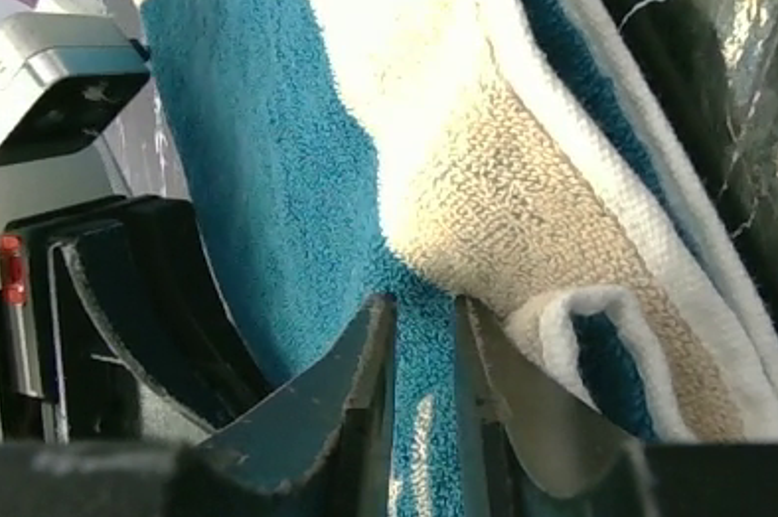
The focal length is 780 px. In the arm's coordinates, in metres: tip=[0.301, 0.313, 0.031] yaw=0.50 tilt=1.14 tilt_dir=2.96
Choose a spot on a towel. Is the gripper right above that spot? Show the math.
Towel: pixel (413, 113)
Where the gripper would land: (423, 312)
Gap right in the picture: about 0.001 m
Gap up in the picture: about 0.038 m
Picture right, in the arm's axes = (cos(yaw), sin(yaw)) = (cos(0.50), sin(0.50)) = (0.878, 0.479)
Picture up, in the arm's axes = (-sin(yaw), cos(yaw)) = (-0.479, 0.878)
Move = gap right * picture right + gap up * picture up = 0.001 * (0.878, 0.479) + 0.038 * (-0.479, 0.878) = (-0.017, 0.034) m
New position = tip + move = (0.301, 0.313) + (-0.017, 0.034) = (0.284, 0.347) m
Distance to move = sqrt((-0.017)^2 + 0.034^2) = 0.038 m
Lined up (within 0.02 m)? 0.038 >= 0.02, so no
